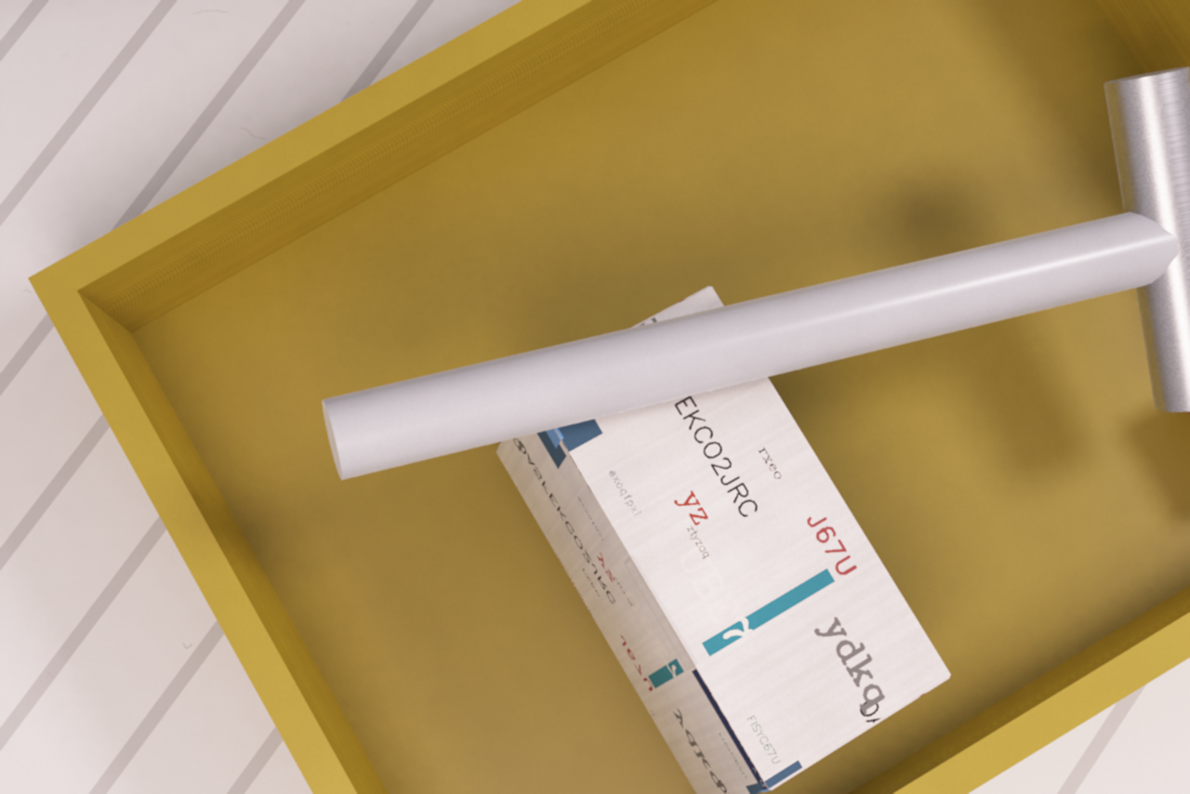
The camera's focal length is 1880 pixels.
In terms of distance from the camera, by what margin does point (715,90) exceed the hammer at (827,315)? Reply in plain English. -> Point (715,90) is farther from the camera than the hammer at (827,315) by 12.6 cm.
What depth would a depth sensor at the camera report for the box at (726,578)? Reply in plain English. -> From the viewpoint of this photo, the box at (726,578) is 58.0 cm away.
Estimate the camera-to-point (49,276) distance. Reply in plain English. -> The range from the camera to point (49,276) is 62.3 cm.
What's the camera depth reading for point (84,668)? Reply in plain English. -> From the viewpoint of this photo, point (84,668) is 67.6 cm away.
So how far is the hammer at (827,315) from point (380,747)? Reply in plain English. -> The distance from the hammer at (827,315) to point (380,747) is 22.8 cm.
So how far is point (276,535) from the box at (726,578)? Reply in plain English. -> The distance separating point (276,535) and the box at (726,578) is roughly 18.6 cm.
